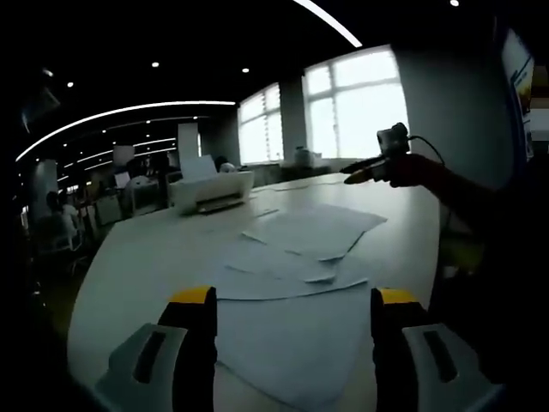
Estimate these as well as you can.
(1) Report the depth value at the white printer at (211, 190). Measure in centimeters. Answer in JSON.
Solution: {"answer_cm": 82.7}
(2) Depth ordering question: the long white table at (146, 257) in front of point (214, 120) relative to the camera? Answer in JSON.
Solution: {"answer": true}
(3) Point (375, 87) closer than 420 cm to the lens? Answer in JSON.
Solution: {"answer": true}
